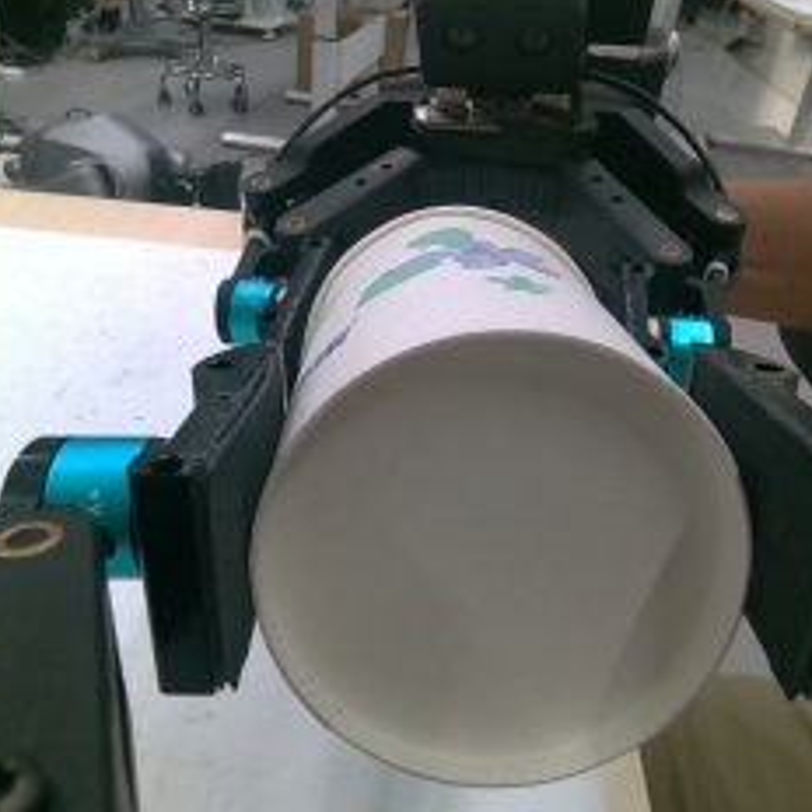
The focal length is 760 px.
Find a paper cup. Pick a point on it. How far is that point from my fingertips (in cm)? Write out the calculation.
Where the fingertips would meet: at (481, 442), depth ≈ 11.4 cm
Paper cup: at (502, 533), depth ≈ 8.3 cm
Forward = object depth − fingertip depth = 8.3 − 11.4 = -3.1 cm
Right of the fingertips ≈ 0.0 cm
Down from the fingertips ≈ 0.8 cm
Straight-line distance = √(forward² + right² + down²) = √((-3.1)² + 0.0² + 0.8²) = 3.2 cm
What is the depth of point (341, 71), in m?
2.607
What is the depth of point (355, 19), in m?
2.851
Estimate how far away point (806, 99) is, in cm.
328.1
